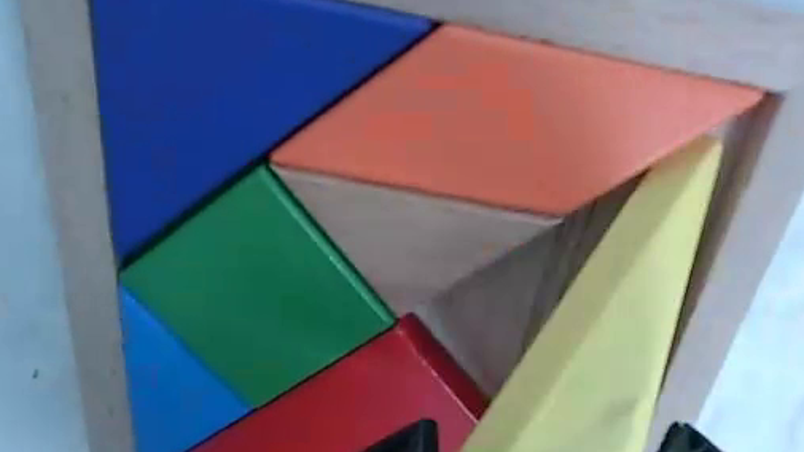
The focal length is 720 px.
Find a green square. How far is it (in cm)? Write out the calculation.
Position in the image: (245, 280)
Opposite edges: (190, 218), (317, 369)
Apparent size = sqrt((317 - 190)^2 + (369 - 218)^2) = 197 px
Real size ≈ 3.9 cm
Depth = focal length * real size / apparent size = 720 * 3.9 / 197 = 14.3 cm
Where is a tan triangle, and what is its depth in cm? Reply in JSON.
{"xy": [413, 244], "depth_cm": 13.3}
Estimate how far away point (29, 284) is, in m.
0.150
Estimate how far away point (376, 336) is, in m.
0.144
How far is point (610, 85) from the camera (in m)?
0.114
